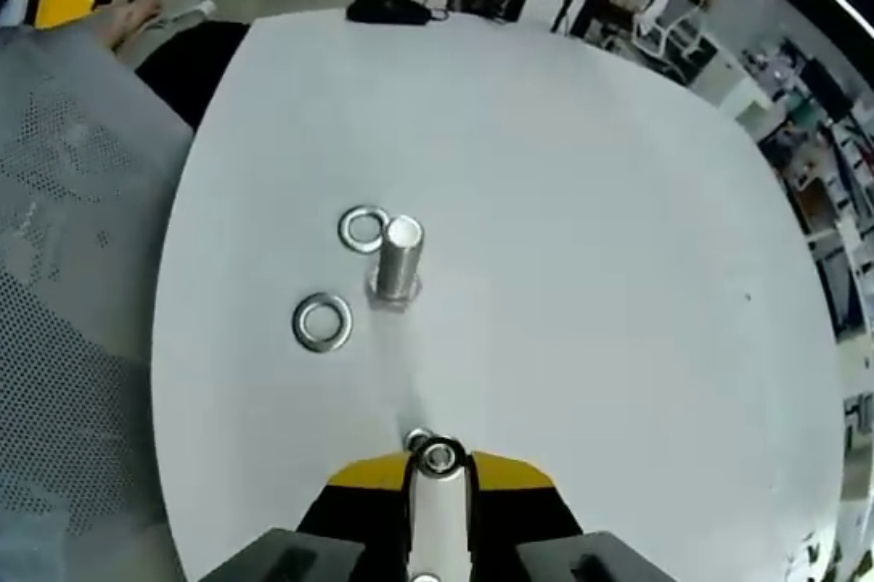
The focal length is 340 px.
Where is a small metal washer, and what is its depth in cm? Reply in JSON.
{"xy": [323, 298], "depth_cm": 19.9}
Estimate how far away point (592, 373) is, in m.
0.214
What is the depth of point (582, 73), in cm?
36.3
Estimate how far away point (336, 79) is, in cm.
27.2
